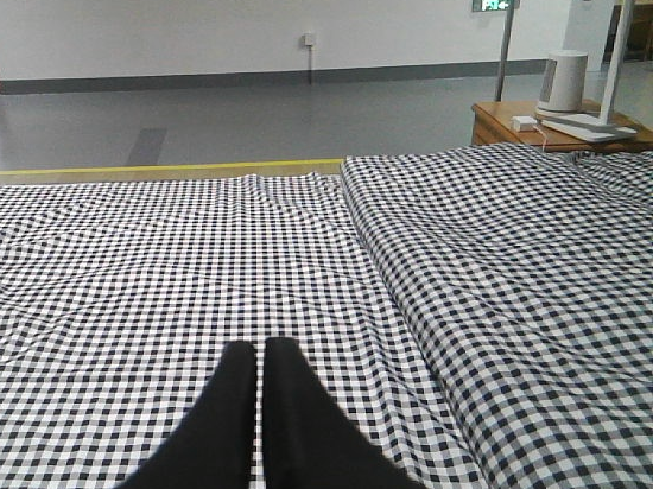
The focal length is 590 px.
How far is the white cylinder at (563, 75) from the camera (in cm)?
174.1
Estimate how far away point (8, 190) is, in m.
1.461
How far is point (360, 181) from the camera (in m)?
1.293
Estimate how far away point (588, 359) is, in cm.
70.1
